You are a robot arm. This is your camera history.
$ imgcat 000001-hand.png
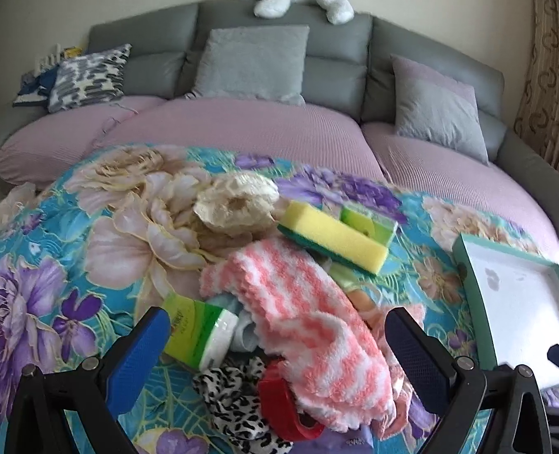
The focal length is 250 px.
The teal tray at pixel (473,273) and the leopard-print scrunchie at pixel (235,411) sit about 288 millimetres from each other.
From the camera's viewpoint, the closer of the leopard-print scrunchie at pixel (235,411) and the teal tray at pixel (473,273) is the leopard-print scrunchie.
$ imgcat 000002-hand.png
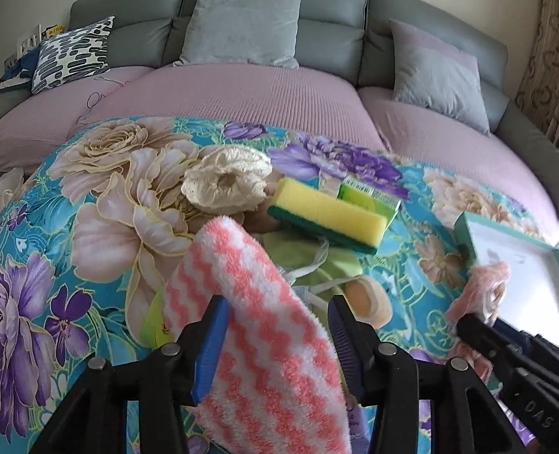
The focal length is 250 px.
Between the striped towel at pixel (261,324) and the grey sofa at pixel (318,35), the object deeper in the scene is the grey sofa.
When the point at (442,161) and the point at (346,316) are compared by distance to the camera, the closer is the point at (346,316).
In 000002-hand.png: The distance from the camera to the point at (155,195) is 265 millimetres.
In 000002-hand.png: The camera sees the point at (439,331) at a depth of 198 millimetres.
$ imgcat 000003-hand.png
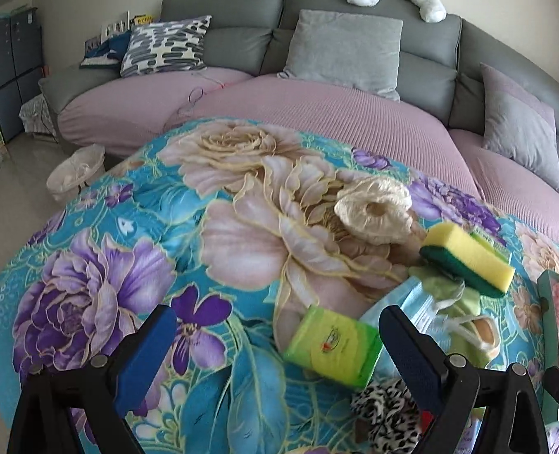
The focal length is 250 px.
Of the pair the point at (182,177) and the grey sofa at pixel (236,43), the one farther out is the grey sofa at pixel (236,43).
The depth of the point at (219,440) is 124 millimetres.
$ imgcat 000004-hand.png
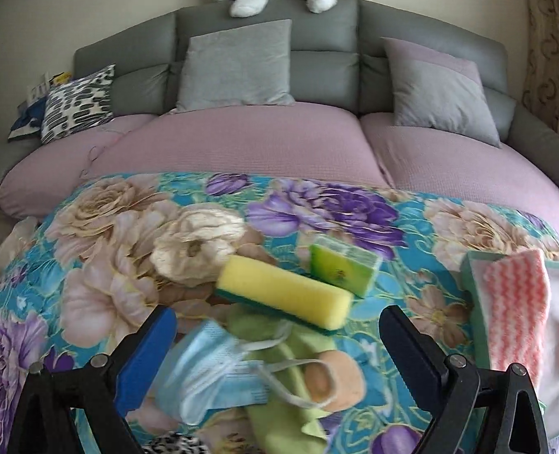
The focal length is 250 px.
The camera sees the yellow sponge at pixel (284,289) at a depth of 165 millimetres.
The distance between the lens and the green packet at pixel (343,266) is 217 millimetres.
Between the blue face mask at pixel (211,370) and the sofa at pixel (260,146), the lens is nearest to the blue face mask.
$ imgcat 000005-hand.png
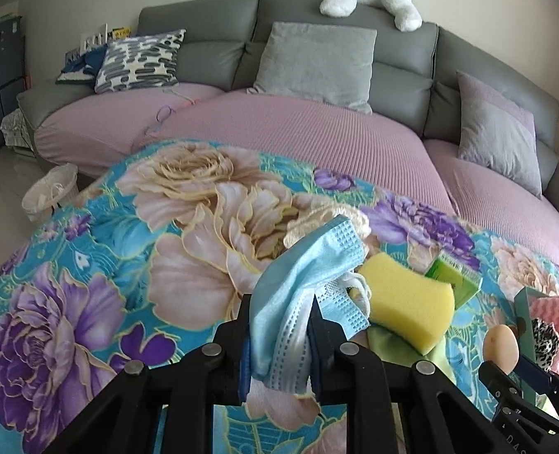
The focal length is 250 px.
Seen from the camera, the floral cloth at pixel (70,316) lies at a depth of 173 millimetres.
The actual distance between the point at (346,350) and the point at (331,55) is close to 890 millimetres.
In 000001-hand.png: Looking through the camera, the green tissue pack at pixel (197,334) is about 152 millimetres away.
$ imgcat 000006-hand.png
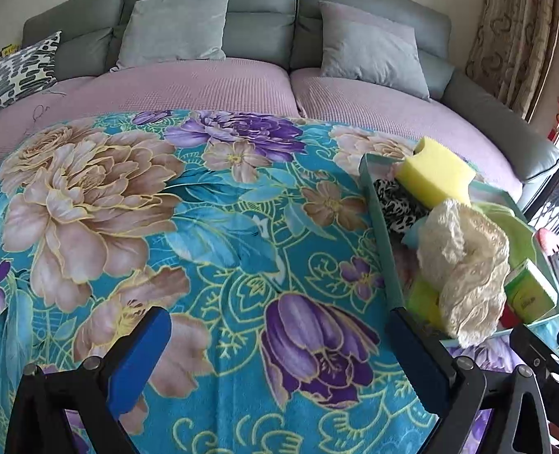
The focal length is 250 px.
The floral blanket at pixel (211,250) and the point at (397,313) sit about 158 millimetres from each other.
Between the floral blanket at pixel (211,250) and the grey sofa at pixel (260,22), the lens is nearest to the floral blanket.
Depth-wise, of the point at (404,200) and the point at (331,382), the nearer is the point at (331,382).
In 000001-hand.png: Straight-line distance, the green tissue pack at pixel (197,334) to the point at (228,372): 33 millimetres.
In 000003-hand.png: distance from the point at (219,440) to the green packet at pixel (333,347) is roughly 105 millimetres
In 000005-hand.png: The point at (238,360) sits 72 millimetres from the camera.
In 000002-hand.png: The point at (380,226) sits 181 millimetres from the camera.
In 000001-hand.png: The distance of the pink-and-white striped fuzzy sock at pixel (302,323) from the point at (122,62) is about 1342 millimetres.
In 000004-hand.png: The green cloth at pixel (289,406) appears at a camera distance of 141 millimetres.
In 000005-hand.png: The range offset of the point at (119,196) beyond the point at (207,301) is 82 millimetres.
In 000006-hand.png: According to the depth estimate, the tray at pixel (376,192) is 249 millimetres from the camera.
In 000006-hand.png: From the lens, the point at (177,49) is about 626 millimetres away.
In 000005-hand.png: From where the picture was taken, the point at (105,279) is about 214 millimetres away.
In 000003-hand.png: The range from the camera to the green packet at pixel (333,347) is 155 millimetres.
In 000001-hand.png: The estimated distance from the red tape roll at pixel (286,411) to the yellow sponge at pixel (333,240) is 137 millimetres.
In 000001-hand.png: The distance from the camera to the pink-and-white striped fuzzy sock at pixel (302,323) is 158 millimetres.
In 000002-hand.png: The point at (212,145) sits 342 millimetres from the camera.
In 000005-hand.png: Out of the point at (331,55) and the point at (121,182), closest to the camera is the point at (121,182).
